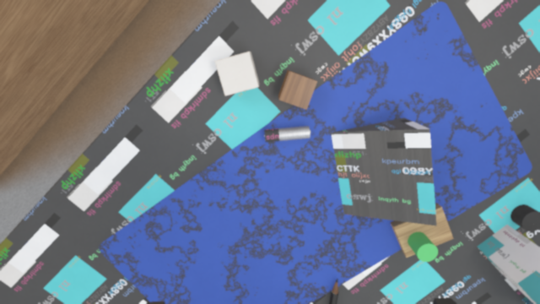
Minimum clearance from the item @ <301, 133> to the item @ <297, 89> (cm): 2.2
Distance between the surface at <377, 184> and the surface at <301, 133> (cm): 10.1
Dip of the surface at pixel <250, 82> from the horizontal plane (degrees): 0
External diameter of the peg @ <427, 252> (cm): 2.4
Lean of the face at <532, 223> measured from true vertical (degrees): 90
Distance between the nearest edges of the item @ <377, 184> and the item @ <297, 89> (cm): 4.4
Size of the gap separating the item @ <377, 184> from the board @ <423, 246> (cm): 1.5
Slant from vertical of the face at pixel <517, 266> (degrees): 0
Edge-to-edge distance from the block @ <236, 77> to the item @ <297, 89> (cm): 2.4
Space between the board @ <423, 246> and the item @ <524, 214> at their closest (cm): 7.7
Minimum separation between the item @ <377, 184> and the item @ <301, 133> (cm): 2.5
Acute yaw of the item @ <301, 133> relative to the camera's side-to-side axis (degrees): 5
